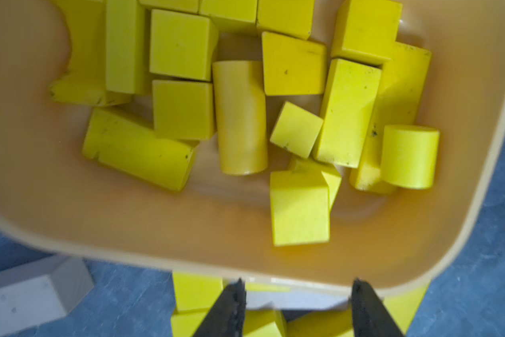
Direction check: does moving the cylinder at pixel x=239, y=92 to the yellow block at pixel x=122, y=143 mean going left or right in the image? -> left
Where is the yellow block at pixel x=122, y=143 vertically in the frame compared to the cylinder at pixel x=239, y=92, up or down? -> down
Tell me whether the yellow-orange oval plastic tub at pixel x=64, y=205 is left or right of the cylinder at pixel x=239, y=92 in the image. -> left
